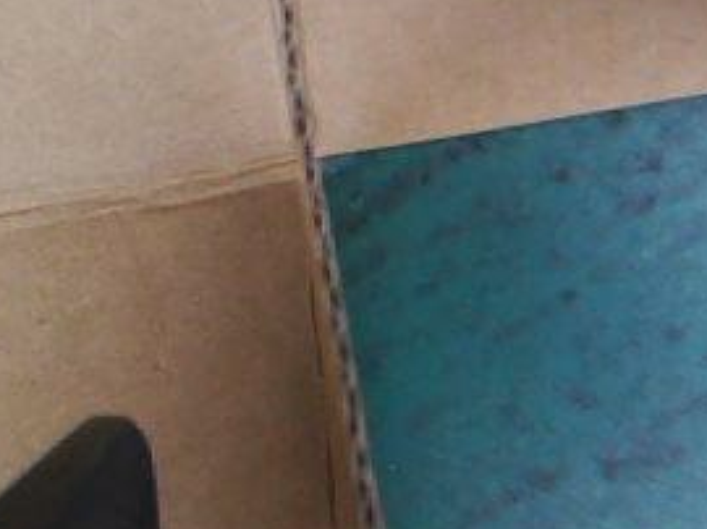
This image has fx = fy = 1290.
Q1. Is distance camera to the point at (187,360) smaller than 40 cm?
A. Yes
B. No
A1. A.

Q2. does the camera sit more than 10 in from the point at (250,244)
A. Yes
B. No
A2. B.

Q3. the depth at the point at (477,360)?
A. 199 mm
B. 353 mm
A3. A.

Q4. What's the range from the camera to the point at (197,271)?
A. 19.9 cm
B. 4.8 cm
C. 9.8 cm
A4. A.

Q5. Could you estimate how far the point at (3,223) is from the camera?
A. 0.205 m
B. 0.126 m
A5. A.

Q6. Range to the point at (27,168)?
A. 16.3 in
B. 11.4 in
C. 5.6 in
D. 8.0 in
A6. D.

